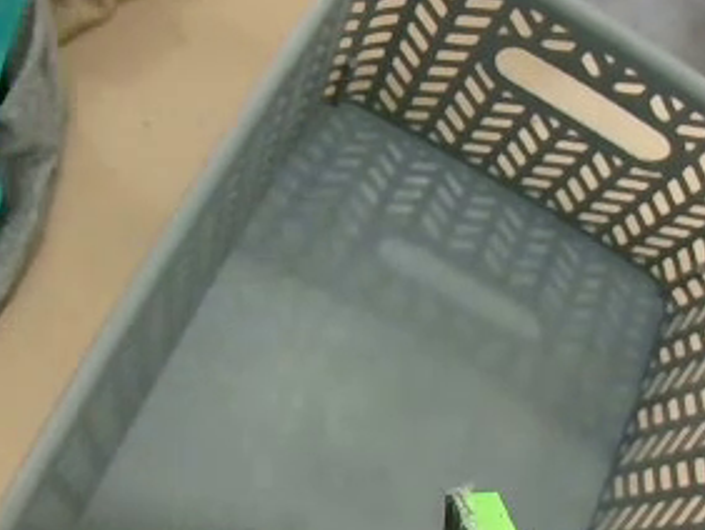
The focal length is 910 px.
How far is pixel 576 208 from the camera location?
1.404ft

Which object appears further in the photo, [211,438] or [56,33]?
[56,33]

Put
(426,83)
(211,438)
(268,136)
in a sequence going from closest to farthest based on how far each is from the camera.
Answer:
(268,136)
(211,438)
(426,83)

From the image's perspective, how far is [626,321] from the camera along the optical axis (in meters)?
0.431

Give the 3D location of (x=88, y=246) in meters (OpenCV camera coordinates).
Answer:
(-0.115, -0.009, 0.385)

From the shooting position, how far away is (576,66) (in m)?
0.352

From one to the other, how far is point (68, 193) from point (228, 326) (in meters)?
0.094

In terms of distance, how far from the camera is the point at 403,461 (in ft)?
1.255

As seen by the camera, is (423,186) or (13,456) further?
(423,186)

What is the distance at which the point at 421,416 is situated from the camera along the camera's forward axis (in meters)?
0.391

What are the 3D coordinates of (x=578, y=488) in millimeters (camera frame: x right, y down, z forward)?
(103, 101, 397)

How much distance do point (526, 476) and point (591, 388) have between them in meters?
0.054

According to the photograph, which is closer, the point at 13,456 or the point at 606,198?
the point at 13,456

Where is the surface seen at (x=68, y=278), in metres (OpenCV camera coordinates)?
(-0.122, 0.005, 0.378)

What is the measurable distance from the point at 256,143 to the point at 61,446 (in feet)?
0.406

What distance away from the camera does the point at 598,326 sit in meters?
0.426

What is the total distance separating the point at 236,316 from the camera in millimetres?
386

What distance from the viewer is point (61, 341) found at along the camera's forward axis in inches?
14.51

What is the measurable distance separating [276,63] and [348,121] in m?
0.142

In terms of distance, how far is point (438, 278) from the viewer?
41.4 cm

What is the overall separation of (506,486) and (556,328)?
7.9 cm

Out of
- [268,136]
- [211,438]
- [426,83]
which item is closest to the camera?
[268,136]

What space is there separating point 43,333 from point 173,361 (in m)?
0.057
